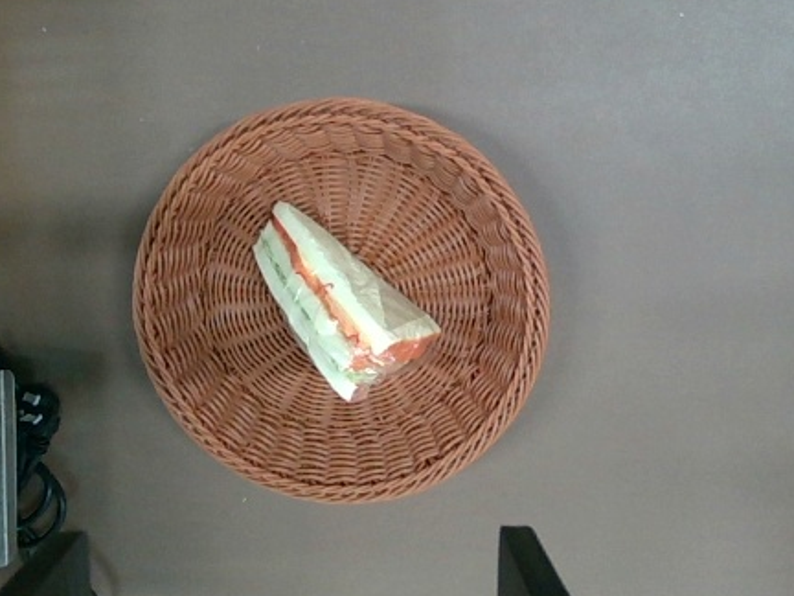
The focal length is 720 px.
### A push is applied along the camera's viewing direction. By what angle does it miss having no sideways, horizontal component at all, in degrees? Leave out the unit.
14

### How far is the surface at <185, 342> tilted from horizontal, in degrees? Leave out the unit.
54

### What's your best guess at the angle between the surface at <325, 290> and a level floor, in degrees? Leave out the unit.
43

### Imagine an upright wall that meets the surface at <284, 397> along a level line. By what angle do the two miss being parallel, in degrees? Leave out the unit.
88

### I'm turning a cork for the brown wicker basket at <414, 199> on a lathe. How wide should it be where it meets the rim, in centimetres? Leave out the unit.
27

